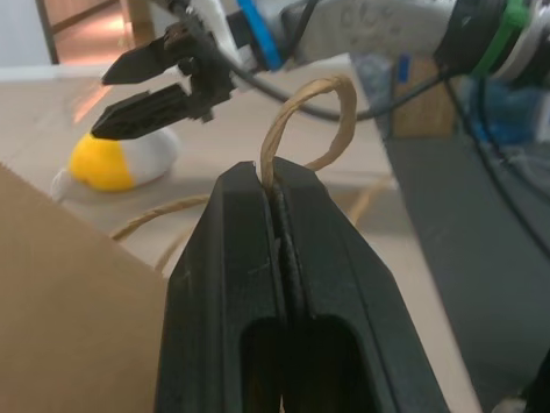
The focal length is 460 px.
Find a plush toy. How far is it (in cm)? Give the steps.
Position in the image: (105, 164)
Opposite edges: (67, 167), (177, 152)
Apparent size = sqrt((177 - 67)^2 + (167 - 152)^2) = 111 px
True size ≈ 9.6 cm
Depth = focal length * true size / apparent size = 460 * 9.6 / 111 = 39.8 cm
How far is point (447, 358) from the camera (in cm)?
22.9
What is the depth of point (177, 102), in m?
0.324
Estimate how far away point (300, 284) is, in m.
0.061
